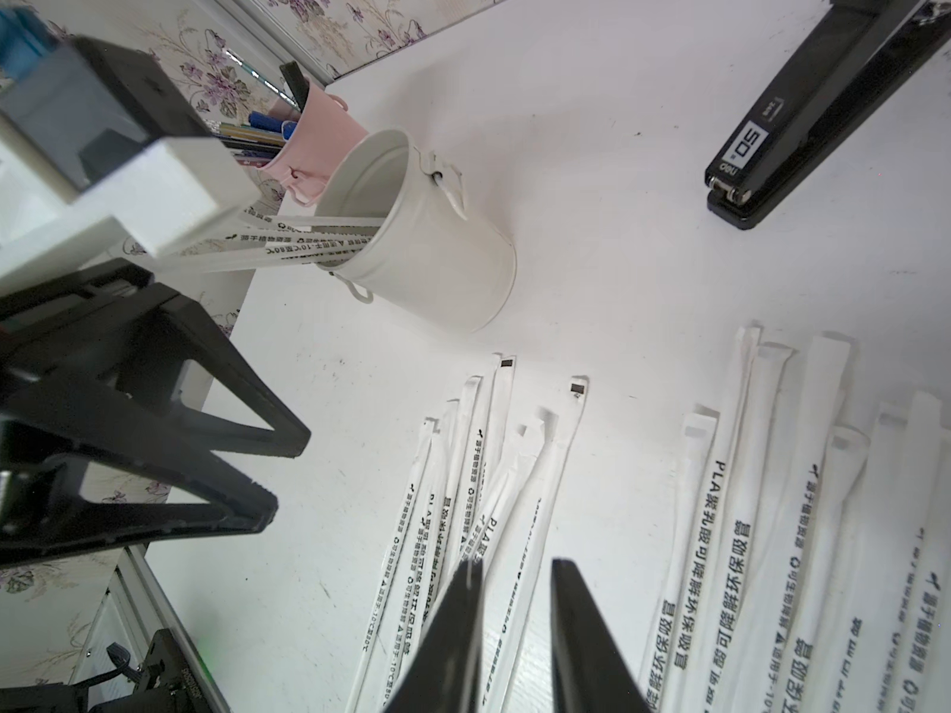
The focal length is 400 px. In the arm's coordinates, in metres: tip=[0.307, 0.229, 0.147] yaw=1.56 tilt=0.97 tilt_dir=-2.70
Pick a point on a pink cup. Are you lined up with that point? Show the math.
Pink cup: at (327, 132)
Where the gripper would land if it went straight down: (659, 549)
Error right in the picture ≈ -0.229 m
Error up in the picture ≈ 0.317 m
Picture right, in the arm's axes = (cos(yaw), sin(yaw)) = (cos(1.56), sin(1.56)) = (0.011, 1.000)
Picture up, in the arm's axes = (-sin(yaw), cos(yaw)) = (-1.000, 0.011)
Move = error right × picture right + error up × picture up = -0.229 × (0.011, 1.000) + 0.317 × (-1.000, 0.011) = (-0.320, -0.226) m
Goal = tip + move = (0.307, 0.229) + (-0.320, -0.226) = (-0.013, 0.003) m
Distance to move = √((-0.320)² + (-0.226)²) = 0.392 m
Lined up (within 0.02 m)? 0.392 ≥ 0.02, so no
